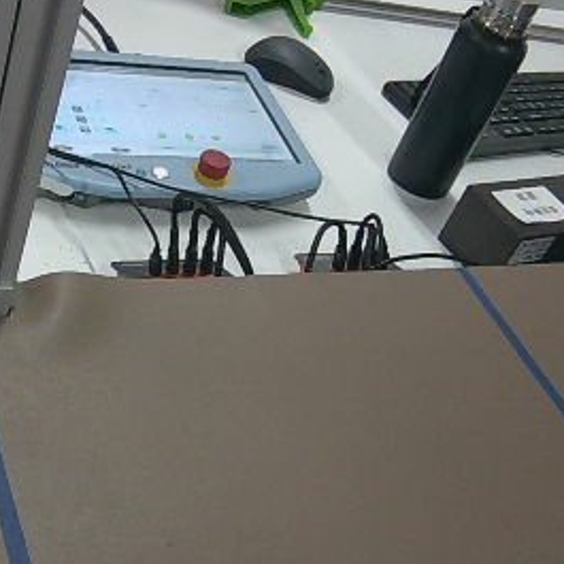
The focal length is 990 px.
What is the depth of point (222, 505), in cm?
53.7
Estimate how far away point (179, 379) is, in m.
0.597
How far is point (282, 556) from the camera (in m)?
0.524
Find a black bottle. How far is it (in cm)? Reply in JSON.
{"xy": [484, 54], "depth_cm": 94.4}
